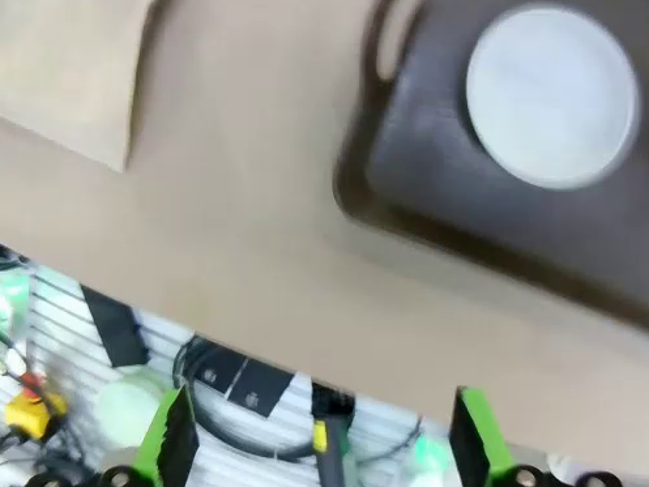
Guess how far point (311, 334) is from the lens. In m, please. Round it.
0.39 m or so.

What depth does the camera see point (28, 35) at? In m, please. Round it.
About 0.32 m from the camera.

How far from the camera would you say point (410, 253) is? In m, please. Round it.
0.36 m from the camera.

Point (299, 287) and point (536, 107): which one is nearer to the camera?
Point (536, 107), by the look of it.

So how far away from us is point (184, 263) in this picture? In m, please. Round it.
That's 0.39 m.

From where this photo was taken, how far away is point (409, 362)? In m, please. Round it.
It's 0.39 m away.

